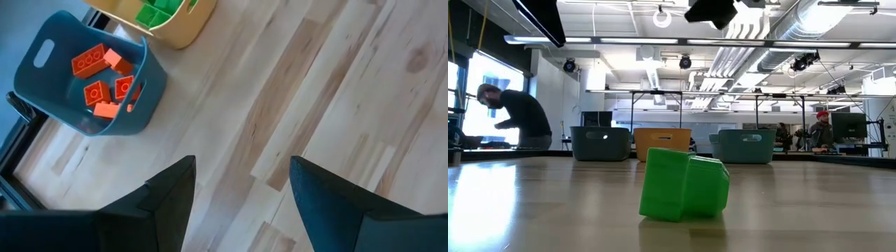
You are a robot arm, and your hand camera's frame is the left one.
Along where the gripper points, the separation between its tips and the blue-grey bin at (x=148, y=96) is 8.6 in.
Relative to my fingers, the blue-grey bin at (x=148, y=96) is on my left.
